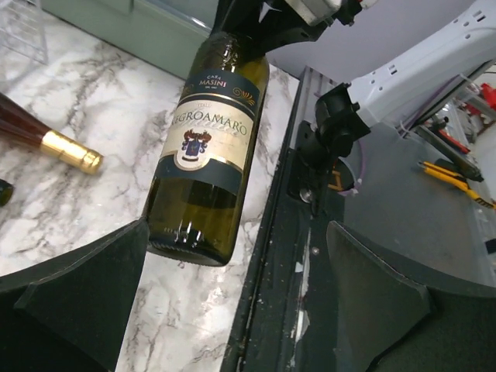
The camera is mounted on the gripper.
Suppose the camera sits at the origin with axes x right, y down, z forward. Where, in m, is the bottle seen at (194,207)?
[-0.038, 0.012, 0.207]
